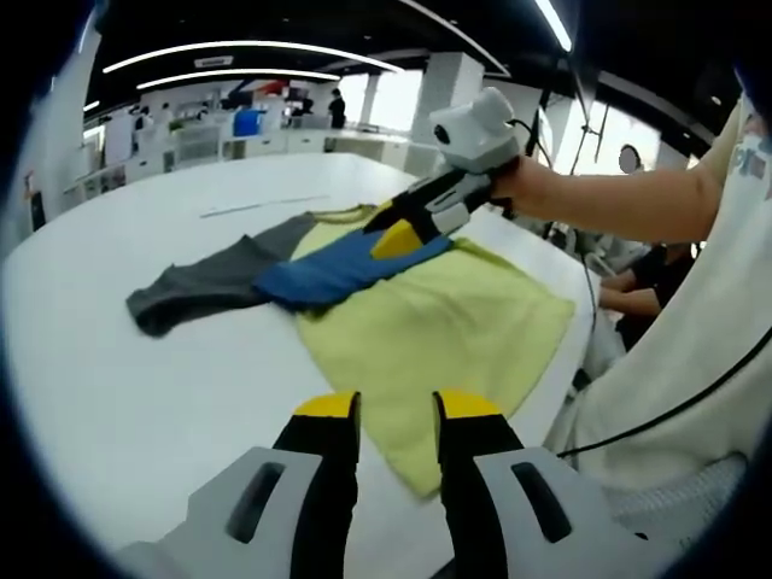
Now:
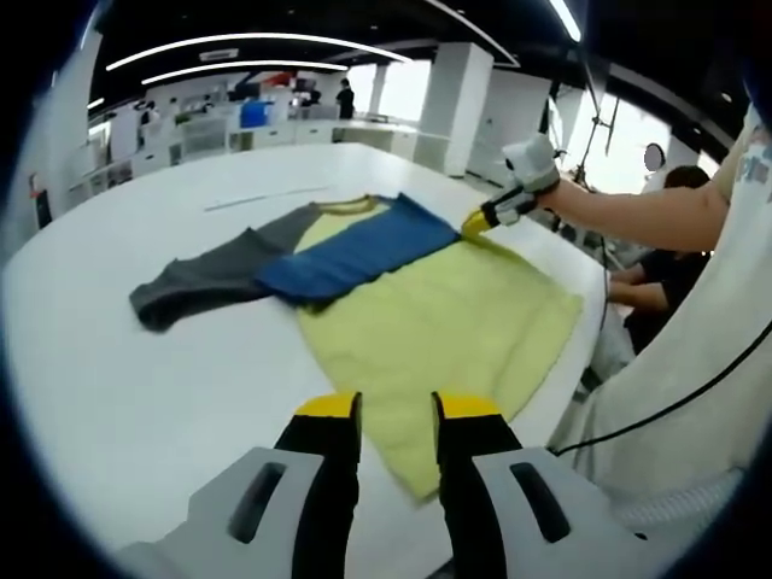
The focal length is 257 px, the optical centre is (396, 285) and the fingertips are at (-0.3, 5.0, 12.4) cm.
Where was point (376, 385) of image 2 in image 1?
[375, 388]
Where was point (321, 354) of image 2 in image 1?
[320, 358]
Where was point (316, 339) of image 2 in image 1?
[315, 344]
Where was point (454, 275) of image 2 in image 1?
[448, 282]
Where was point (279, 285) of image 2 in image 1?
[276, 291]
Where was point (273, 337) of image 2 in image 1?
[272, 342]
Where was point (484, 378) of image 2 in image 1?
[478, 381]
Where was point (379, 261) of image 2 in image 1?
[374, 268]
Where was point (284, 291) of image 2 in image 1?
[281, 297]
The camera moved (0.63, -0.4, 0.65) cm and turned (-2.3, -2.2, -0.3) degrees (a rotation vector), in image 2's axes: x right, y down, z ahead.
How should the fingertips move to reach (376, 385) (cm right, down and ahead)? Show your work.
In image 1: (375, 388)
Lens distortion: too large to triangulate
Depth ≈ 19.3 cm
Right of the camera ≈ -1.6 cm
Down from the camera ≈ 7.9 cm
From the fingertips = (right, down, depth) - fingertips = (-1.6, 7.9, 19.3) - (-0.3, 5.0, 12.4) = (-1.3, 2.9, 6.9) cm
Between the fingers? no
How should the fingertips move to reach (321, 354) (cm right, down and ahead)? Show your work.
In image 1: (320, 358)
Lens distortion: small
Corrected for the turn = (320, 358) rotated by (2.3, 2.2, 0.3) degrees = (331, 346)
Disparity in x = 331 - 321 = 10 px
Pixels from centre = 331 - 396 = -65 px
Depth = (focal length * move right - pixels from centre * move ahead) / disparity = (257 * 0.63 - (-65) * 0.65) / 10 = (161.91 - (-42.25)) / 10 = 204.16 / 10 = 20.4 cm
Right of the camera ≈ -6.3 cm
Down from the camera ≈ 5.7 cm
From the fingertips = (right, down, depth) - fingertips = (-6.3, 5.7, 20.4) - (-0.3, 5.0, 12.4) = (-6.0, 0.7, 8.0) cm
Between the fingers? no
